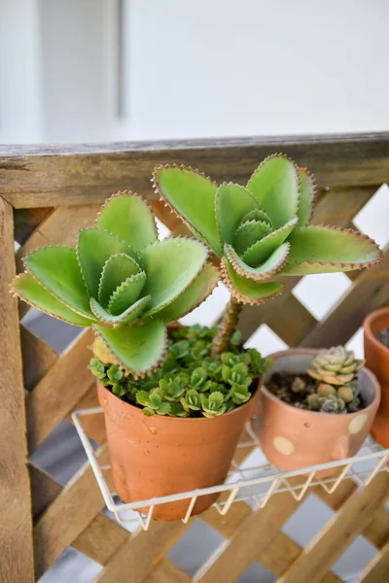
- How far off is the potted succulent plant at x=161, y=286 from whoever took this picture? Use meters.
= 0.635
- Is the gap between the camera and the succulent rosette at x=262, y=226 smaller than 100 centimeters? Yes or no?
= yes
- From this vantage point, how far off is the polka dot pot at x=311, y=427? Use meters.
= 0.735
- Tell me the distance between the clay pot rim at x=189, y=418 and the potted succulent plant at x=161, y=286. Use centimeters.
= 10.6
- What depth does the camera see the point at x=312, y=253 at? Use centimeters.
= 64.1
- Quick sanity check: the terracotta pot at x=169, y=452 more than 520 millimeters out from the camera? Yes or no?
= yes
